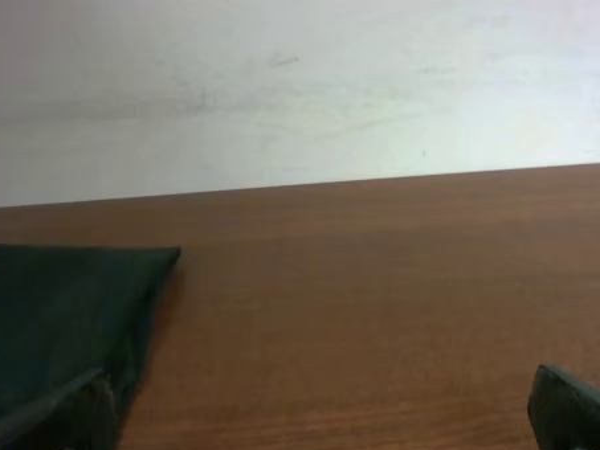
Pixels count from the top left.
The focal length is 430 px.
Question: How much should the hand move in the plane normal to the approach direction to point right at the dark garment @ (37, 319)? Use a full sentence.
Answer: To line the gripper up with the dark garment @ (37, 319) in its own frame, it should move 245 mm left and 149 mm down.

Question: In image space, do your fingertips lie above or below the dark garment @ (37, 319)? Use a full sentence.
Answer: The fingertips appear below the dark garment @ (37, 319) in the photo.

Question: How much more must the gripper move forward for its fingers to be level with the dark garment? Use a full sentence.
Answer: Moving straight along its axis, the tool tip reaches the level of the dark garment after 224 mm.

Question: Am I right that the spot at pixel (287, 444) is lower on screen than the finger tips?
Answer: Yes.

